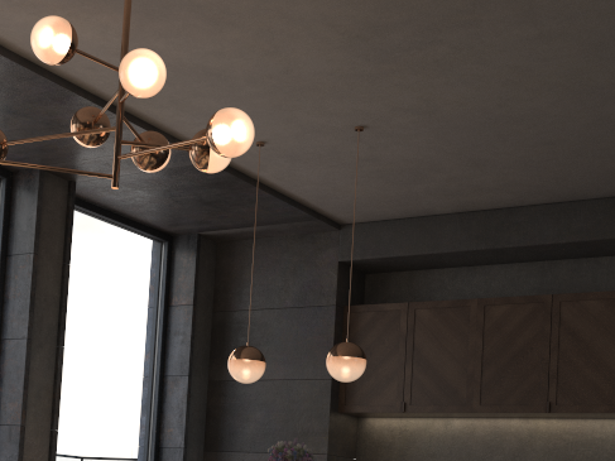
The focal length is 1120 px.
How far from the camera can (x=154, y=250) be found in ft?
30.8

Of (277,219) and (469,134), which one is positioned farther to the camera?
(277,219)

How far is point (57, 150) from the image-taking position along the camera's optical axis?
24.5 feet

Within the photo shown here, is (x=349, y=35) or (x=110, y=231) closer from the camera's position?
(x=349, y=35)

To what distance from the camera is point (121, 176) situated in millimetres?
7963

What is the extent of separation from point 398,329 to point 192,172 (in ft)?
7.06

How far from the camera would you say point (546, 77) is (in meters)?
6.14

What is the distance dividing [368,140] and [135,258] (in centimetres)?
274

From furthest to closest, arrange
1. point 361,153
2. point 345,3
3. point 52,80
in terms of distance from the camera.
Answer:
point 361,153 > point 52,80 > point 345,3

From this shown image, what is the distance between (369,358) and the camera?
29.1 feet

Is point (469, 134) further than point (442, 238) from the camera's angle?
No

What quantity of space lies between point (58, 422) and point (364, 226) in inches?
115

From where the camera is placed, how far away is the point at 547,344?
820 cm

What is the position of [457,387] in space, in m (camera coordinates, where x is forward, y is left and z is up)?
(8.46, -1.14, -1.18)

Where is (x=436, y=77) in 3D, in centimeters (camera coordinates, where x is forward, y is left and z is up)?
(620, -67, 78)

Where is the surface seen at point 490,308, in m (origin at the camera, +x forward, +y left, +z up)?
(8.50, -1.37, -0.59)

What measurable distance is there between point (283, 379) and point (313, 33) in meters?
3.97

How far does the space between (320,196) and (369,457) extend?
2220 millimetres

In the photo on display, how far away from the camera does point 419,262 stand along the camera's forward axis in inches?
353

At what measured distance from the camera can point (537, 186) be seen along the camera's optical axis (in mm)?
7960

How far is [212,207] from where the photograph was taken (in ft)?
28.4

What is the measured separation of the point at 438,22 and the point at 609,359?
134 inches

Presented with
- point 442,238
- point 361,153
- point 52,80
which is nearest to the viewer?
point 52,80
